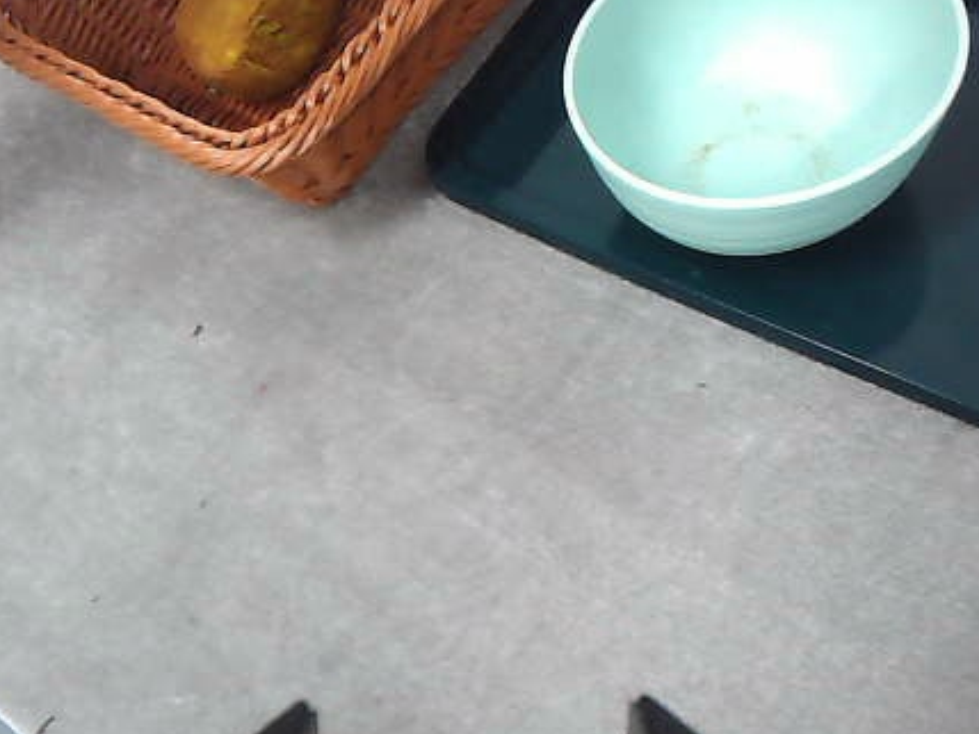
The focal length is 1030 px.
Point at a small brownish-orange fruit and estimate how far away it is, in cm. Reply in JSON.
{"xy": [261, 7], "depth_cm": 40.6}
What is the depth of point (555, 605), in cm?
32.4
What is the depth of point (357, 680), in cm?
33.1
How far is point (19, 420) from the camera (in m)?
0.412
